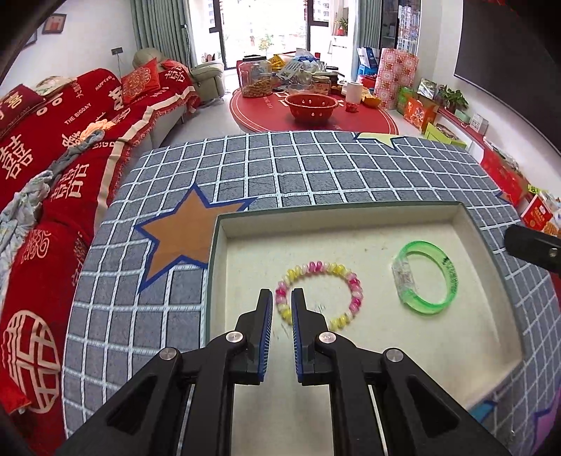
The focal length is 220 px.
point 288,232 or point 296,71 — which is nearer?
point 288,232

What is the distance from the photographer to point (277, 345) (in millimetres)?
154

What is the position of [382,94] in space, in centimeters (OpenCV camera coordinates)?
(109.3, -161.1, 180.7)

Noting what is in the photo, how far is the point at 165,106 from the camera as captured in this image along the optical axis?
1.153 meters

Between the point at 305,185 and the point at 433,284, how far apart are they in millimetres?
192

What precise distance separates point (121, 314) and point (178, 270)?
8.3 cm

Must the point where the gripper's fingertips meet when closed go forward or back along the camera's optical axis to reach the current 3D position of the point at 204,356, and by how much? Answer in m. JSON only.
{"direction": "back", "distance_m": 0.060}

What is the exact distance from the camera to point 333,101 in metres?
0.626

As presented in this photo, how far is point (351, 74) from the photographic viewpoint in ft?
7.956

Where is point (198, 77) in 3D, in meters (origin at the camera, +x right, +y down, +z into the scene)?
(-0.848, -1.639, 1.608)

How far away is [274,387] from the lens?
134mm

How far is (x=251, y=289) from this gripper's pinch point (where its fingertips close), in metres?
0.061

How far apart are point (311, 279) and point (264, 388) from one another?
100 millimetres

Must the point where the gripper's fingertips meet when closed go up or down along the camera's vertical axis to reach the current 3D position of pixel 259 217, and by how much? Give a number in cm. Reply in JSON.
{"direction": "up", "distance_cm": 5.6}

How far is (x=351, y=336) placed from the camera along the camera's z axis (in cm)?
15.4

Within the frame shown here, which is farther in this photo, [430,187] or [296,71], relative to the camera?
[296,71]

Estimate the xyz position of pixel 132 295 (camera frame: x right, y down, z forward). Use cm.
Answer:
(-15.8, 5.8, 18.1)

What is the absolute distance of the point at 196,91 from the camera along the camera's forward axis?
172.5 centimetres

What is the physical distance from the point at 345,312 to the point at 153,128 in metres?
1.439

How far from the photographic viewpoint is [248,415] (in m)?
0.120

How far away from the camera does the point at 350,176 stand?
279mm

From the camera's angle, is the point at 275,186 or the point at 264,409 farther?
the point at 275,186

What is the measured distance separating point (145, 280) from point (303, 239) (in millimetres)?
172

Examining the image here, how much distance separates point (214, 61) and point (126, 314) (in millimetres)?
3009

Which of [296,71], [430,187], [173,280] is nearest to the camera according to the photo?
[173,280]

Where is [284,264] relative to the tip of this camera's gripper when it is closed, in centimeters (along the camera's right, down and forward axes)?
(0.2, -1.2, 6.6)

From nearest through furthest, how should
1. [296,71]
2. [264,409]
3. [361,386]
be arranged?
[361,386] → [264,409] → [296,71]
